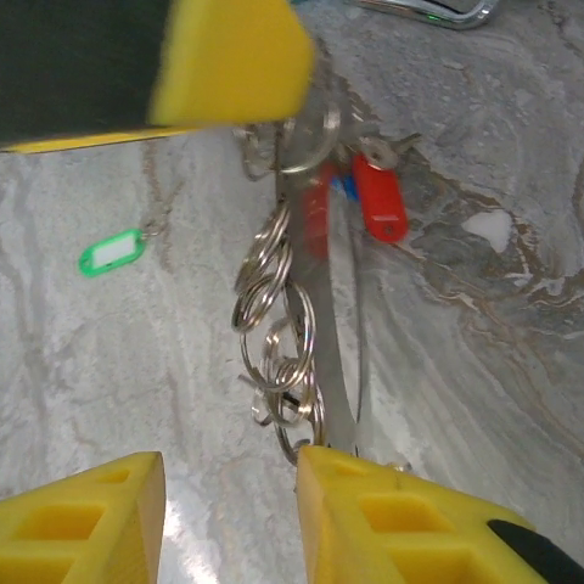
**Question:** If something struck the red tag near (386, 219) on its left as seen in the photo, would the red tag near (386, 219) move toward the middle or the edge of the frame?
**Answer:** the edge

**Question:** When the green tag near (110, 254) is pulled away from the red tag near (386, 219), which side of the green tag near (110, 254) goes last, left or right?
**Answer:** right

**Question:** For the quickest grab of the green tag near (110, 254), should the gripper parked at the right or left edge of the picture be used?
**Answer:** left

